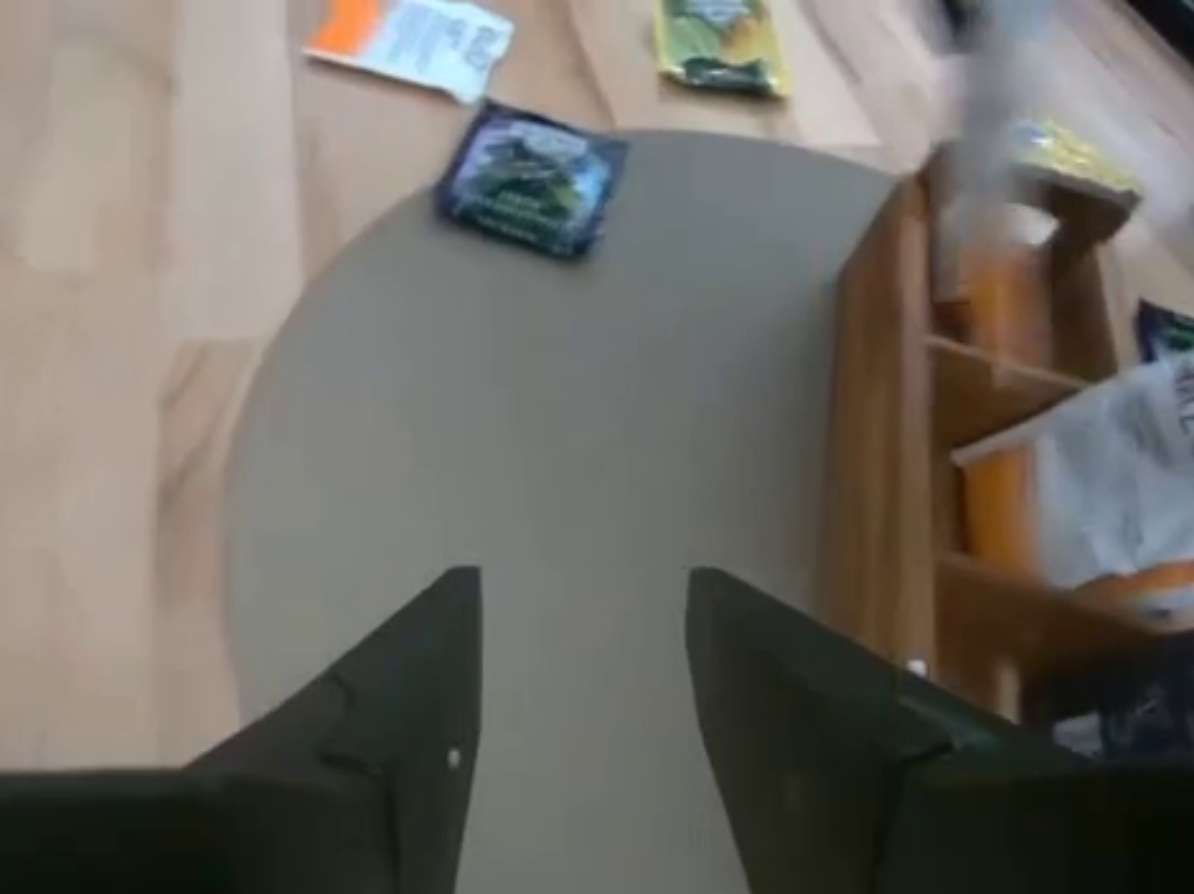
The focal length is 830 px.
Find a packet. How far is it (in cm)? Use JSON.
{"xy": [527, 186], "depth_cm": 32.2}
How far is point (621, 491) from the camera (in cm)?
25.9
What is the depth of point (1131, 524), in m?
0.209
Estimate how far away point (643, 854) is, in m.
0.201
